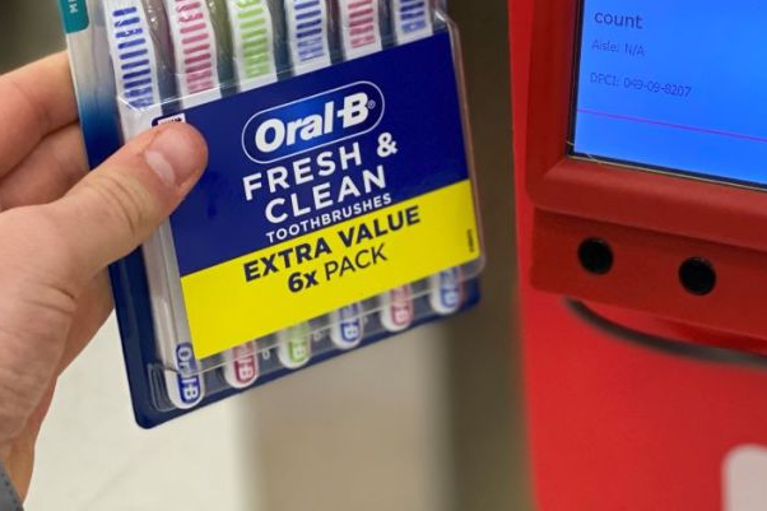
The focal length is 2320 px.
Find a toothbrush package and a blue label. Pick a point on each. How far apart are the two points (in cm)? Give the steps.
Toothbrush package: at (254, 3), depth ≈ 66.6 cm
Blue label: at (324, 149), depth ≈ 67.6 cm
Gap across the image ≈ 4.7 cm
Depth gap = 67.6 − 66.6 = 1.0 cm
Total distance = √(gap across the image² + depth gap²) = √(4.7² + 1.0²) = 4.8 cm
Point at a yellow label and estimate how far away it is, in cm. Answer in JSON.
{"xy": [331, 268], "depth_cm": 68.4}
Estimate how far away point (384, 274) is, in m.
0.694
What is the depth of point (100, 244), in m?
0.642
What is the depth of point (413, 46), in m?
0.687
